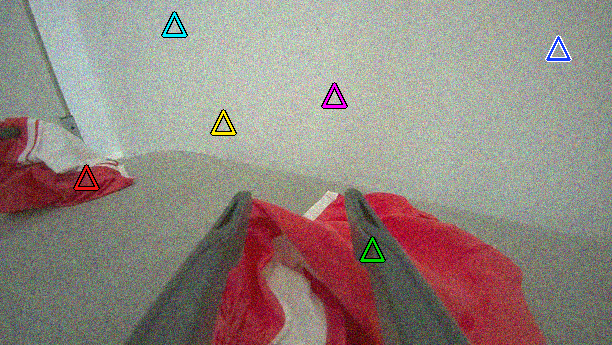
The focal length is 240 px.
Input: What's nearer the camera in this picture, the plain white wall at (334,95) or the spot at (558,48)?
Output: spot at (558,48)
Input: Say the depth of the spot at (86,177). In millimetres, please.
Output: 328
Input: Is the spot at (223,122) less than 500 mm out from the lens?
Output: no
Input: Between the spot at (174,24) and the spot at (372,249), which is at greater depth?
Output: spot at (174,24)
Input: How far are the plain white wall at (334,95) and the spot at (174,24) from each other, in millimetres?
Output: 494
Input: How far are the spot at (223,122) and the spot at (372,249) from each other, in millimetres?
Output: 668
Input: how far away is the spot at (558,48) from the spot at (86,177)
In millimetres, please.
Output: 710
